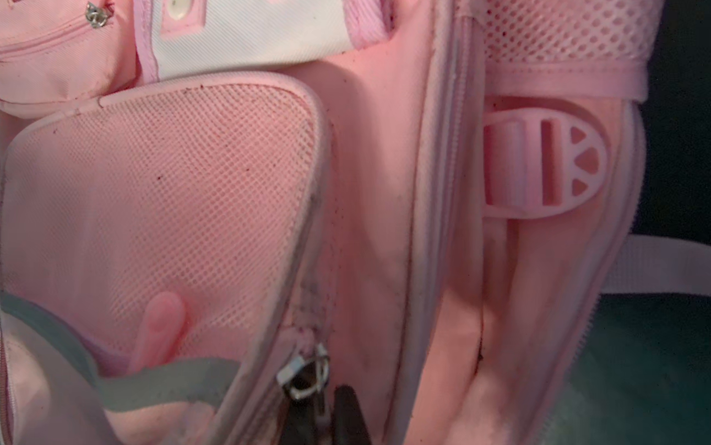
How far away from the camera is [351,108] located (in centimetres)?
11.1

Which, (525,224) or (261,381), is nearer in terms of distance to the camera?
(261,381)

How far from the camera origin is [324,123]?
108 mm

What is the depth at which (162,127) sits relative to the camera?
0.425 feet

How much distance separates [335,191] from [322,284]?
2.6 centimetres

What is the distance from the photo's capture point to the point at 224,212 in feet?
0.38

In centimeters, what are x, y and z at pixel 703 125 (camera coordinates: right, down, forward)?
(11.5, -3.1, 14.1)

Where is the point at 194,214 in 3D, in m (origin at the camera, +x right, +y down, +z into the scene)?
(-0.055, -0.003, 0.119)

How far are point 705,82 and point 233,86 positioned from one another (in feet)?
0.52

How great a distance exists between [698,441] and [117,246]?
21.8 cm

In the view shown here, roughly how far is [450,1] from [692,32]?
93 mm

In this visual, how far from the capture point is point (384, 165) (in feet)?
0.36

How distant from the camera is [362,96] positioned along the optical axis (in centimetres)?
11.0

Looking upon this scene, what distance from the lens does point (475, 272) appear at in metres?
0.12

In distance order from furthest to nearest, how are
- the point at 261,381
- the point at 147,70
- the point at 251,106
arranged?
the point at 147,70, the point at 251,106, the point at 261,381

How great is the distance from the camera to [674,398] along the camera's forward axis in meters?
0.15

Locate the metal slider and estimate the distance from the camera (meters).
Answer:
(302, 374), 0.091 meters

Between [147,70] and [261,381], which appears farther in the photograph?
[147,70]
